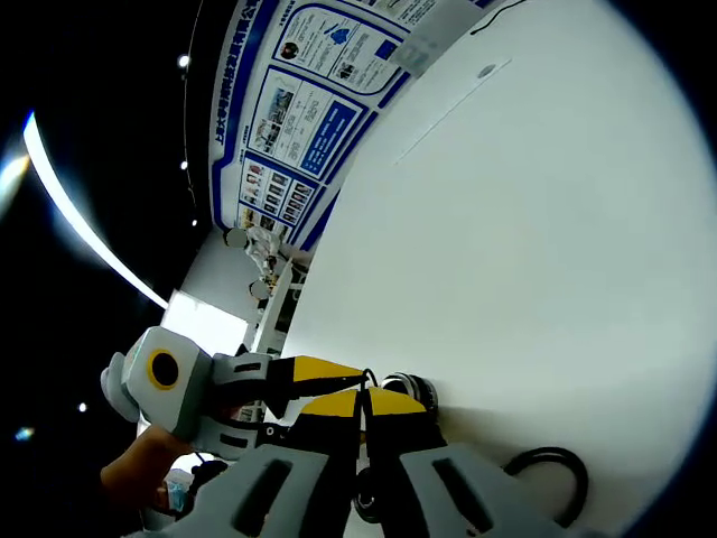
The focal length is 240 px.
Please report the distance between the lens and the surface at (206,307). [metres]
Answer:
3.508 metres
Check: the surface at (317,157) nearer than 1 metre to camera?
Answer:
nope
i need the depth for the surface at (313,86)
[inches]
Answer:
62.3 inches
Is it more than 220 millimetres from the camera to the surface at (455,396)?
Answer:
nope
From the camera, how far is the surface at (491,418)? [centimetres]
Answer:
8.6 centimetres
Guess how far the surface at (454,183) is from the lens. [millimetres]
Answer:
201 millimetres
